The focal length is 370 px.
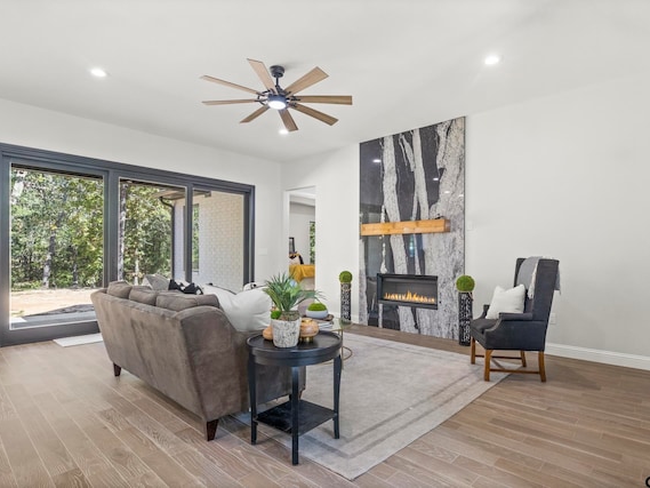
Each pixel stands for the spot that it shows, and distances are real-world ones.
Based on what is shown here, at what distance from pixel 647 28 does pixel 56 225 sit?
6694 millimetres

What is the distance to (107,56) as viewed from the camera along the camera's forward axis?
11.3 ft

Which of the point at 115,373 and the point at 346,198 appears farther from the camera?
the point at 346,198

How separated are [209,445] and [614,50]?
4379mm

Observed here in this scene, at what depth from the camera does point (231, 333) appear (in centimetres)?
231

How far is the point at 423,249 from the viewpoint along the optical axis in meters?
5.21

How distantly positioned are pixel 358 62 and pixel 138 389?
11.2 feet

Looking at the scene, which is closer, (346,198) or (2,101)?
(2,101)

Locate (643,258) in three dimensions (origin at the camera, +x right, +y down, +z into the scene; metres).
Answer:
(3.12, 0.15, 3.51)

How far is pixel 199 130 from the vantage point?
5.56 metres

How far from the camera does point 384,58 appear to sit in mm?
3353

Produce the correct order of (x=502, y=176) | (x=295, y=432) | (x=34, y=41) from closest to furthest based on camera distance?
(x=295, y=432) < (x=34, y=41) < (x=502, y=176)

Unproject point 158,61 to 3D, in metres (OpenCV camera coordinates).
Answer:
(-1.53, -1.68, 3.49)

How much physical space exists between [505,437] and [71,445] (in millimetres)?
2592

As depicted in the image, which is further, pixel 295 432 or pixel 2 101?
pixel 2 101

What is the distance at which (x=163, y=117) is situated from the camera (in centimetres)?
499

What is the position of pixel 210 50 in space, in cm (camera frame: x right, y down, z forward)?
(-99, -169, 330)

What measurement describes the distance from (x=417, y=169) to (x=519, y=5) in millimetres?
2771

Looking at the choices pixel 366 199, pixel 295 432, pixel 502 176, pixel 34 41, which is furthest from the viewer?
pixel 366 199

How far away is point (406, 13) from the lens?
2.70m

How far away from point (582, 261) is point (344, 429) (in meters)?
3.18

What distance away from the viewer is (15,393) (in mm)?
3071

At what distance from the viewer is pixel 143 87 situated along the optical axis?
4087 mm
